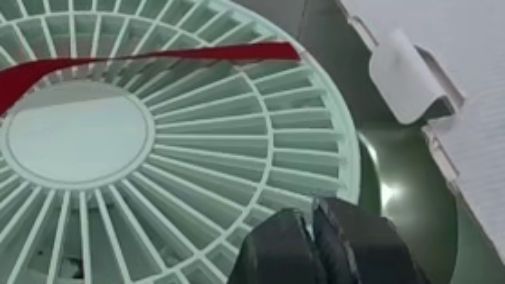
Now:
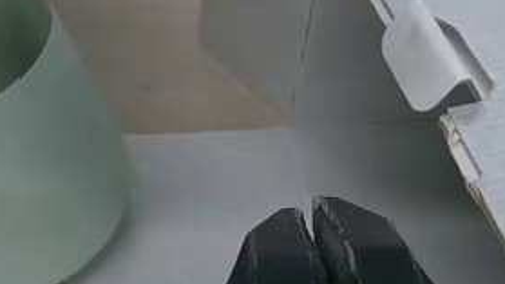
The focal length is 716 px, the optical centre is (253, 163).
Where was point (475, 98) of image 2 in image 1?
[450, 112]
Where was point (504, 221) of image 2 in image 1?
[483, 213]
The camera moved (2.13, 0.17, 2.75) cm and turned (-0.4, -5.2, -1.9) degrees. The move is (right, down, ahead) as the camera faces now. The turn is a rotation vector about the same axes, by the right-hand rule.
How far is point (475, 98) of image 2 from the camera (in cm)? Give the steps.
Match in image 1: (450, 112)
Lens distortion: small
With the camera's turn undone = (450, 112) rotated by (0.4, 5.2, 1.9) degrees = (524, 113)
Disparity in x = 524 - 475 = 49 px
Pixels from centre = 524 - 253 = 271 px
Depth = (focal length × move right - pixels from centre × move ahead) / disparity = (716 × 2.13 - 271 × 2.75) / 49 = (1525.08 - 745.25) / 49 = 779.83 / 49 = 15.9 cm
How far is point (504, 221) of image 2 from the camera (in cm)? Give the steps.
Match in image 1: (483, 213)
Lens distortion: small
With the camera's turn undone = (483, 213) rotated by (0.4, 5.2, 1.9) degrees = (555, 219)
Disparity in x = 555 - 504 = 51 px
Pixels from centre = 555 - 253 = 302 px
Depth = (focal length × move right - pixels from centre × move ahead) / disparity = (716 × 2.13 - 302 × 2.75) / 51 = (1525.08 - 830.5) / 51 = 694.58 / 51 = 13.6 cm
